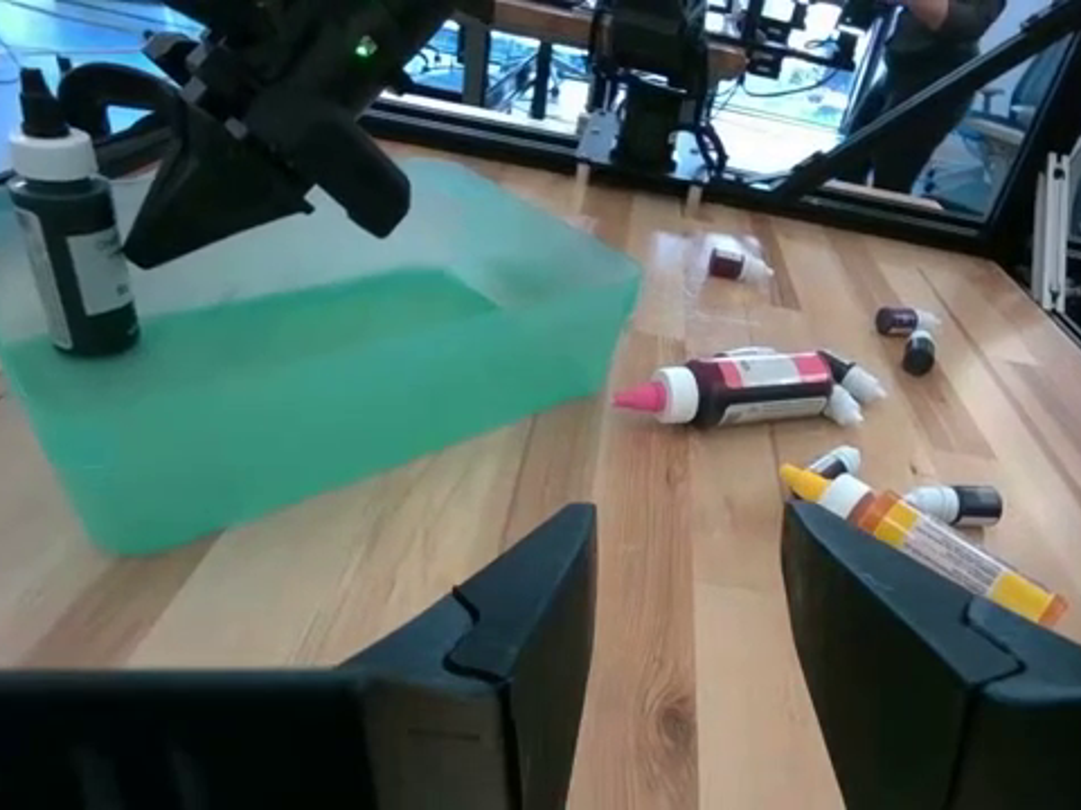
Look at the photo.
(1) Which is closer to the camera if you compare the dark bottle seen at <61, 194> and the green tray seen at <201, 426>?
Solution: green tray
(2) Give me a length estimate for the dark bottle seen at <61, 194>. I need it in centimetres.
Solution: 11.8
